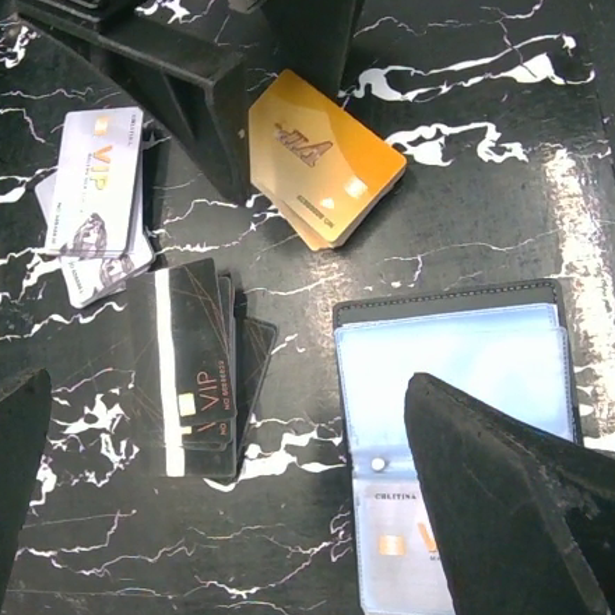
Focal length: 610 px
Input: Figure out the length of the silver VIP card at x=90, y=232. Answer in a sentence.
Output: Based on the photo, the length of the silver VIP card at x=90, y=232 is estimated at 0.090 m.
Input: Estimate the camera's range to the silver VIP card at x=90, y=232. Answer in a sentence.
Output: The silver VIP card at x=90, y=232 sits 0.347 m from the camera.
